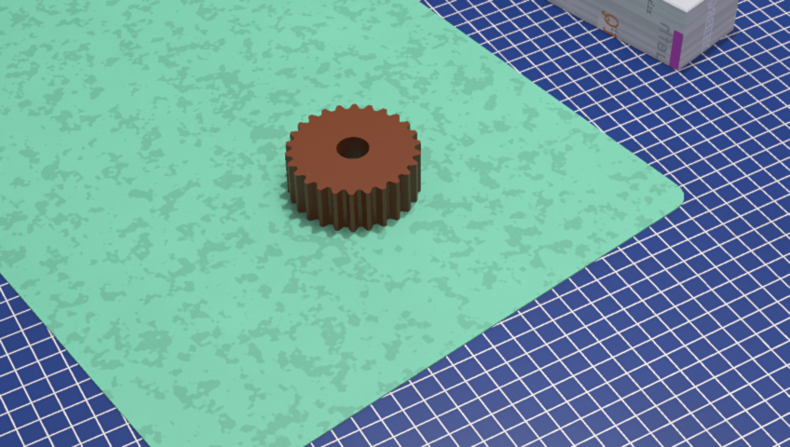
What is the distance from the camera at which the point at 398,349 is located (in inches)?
24.05

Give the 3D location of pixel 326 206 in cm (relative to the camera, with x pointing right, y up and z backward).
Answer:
(-3.0, 0.8, -65.5)

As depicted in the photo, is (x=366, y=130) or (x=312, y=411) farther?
(x=366, y=130)

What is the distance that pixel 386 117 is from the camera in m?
0.681

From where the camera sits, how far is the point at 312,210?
66.2 cm

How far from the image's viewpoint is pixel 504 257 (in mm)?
648

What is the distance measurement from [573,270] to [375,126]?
4.44 inches

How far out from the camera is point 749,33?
0.760 meters

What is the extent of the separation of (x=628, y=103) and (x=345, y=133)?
145 millimetres

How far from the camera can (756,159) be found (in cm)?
69.2

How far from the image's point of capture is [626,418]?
58.5cm

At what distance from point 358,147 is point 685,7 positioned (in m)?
0.175

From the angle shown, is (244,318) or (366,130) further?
(366,130)

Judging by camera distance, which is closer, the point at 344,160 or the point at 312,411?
the point at 312,411

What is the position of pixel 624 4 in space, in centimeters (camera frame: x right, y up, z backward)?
(11.4, 10.9, -74.2)

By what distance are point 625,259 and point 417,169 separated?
101 mm

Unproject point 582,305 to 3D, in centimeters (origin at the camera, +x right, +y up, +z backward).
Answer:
(7.9, -3.5, -62.8)

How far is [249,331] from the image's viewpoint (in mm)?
619

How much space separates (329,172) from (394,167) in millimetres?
29

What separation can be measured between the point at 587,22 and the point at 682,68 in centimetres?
5.8

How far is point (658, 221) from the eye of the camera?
66.4 cm
